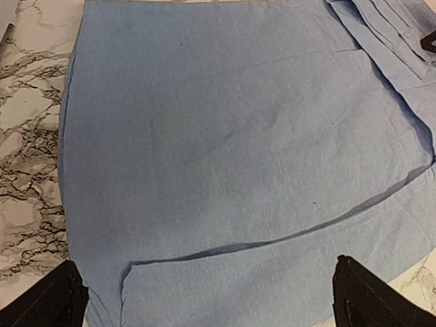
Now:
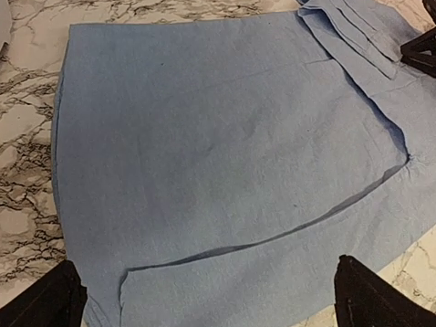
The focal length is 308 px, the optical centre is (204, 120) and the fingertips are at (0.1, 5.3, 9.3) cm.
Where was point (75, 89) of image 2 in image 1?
[87, 67]
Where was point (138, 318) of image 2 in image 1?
[139, 314]
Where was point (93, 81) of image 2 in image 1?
[107, 60]
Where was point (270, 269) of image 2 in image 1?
[284, 270]
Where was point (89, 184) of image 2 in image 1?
[97, 172]
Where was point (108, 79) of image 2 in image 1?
[122, 58]
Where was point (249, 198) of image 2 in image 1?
[266, 192]
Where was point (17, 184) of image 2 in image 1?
[22, 173]
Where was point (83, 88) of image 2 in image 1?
[96, 66]
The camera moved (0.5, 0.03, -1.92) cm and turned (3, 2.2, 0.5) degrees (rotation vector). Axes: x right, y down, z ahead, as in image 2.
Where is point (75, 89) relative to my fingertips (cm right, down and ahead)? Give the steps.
Same point in image 1: (87, 67)
Lens distortion: too large to triangulate
Depth by eye ~ 29.5 cm
Right of the camera ~ -13.2 cm
Down from the camera ~ -3.2 cm
From the fingertips = (right, down, depth) - fingertips = (-13.2, -3.2, 29.5) - (0.1, 5.3, 9.3) = (-13.3, -8.5, 20.2) cm
Is that point where the fingertips would close? no
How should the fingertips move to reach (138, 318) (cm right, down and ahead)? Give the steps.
Same point in image 1: (139, 314)
Lens distortion: too large to triangulate
Depth by eye ~ 21.7 cm
Right of the camera ~ -5.6 cm
Down from the camera ~ 16.5 cm
From the fingertips = (right, down, depth) - fingertips = (-5.6, 16.5, 21.7) - (0.1, 5.3, 9.3) = (-5.7, 11.2, 12.4) cm
Is that point where the fingertips would close? no
